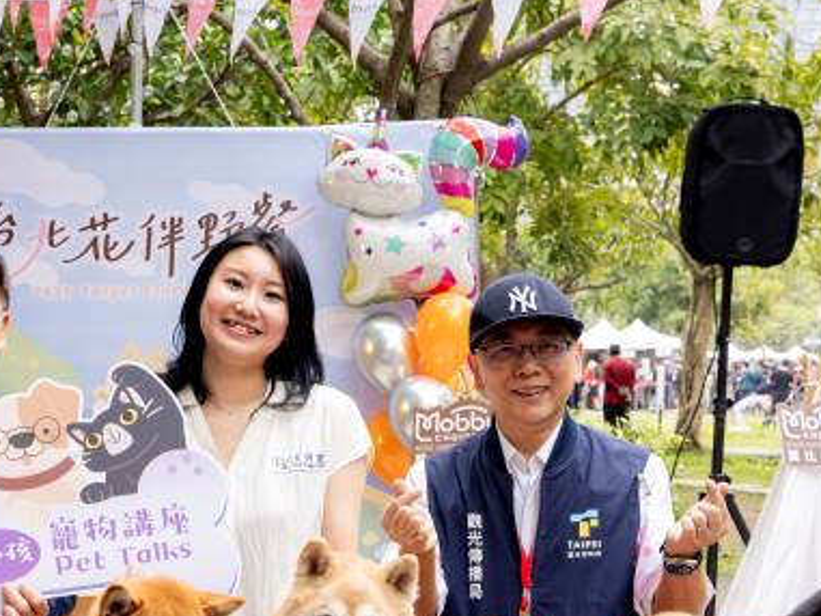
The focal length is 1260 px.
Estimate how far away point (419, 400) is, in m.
5.414
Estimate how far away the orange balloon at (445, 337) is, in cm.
543.8
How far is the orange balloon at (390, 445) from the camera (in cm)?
560.5
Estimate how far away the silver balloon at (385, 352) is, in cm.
551.2
